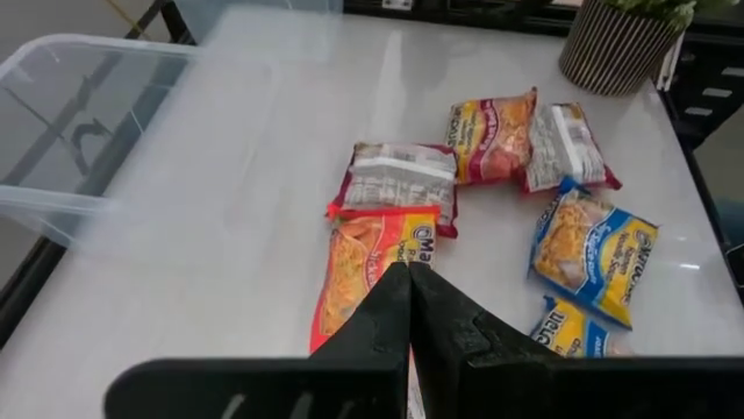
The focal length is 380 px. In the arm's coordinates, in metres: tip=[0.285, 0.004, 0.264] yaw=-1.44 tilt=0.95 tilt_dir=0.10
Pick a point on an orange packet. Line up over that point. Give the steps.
Orange packet: pixel (366, 272)
Going straight down, the gripper lands at: (375, 407)
Error right in the image ≈ -0.010 m
Error up in the image ≈ 0.111 m
Image right, in the arm's axes = (cos(yaw), sin(yaw)) = (cos(-1.44), sin(-1.44)) = (0.130, -0.991)
Image up, in the arm's axes = (-sin(yaw), cos(yaw)) = (0.991, 0.130)
Move = error right · image right + error up · image up = -0.010 · (0.130, -0.991) + 0.111 · (0.991, 0.130) = (0.109, 0.024) m
New position = tip + move = (0.285, 0.004) + (0.109, 0.024) = (0.394, 0.028) m
Distance to move = √(0.109² + 0.024²) = 0.112 m
Lined up before the move (within 0.02 m)? 0.112 ≥ 0.02, so no
